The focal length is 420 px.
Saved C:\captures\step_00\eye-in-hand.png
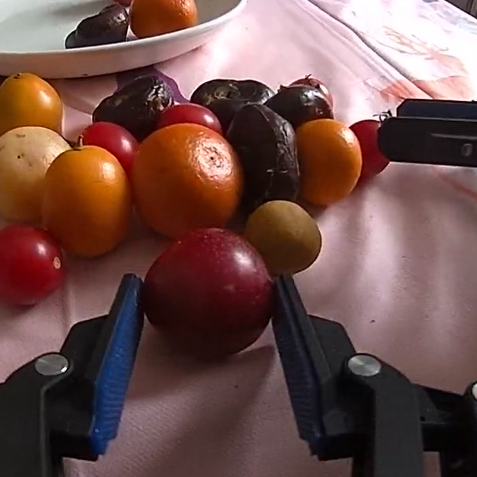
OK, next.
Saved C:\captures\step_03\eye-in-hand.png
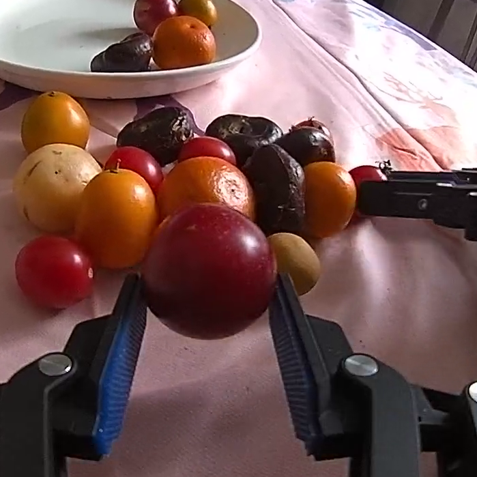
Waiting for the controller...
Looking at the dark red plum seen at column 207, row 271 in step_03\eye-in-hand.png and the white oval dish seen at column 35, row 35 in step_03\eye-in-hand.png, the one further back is the white oval dish.
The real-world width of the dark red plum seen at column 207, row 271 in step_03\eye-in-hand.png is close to 3.5 cm.
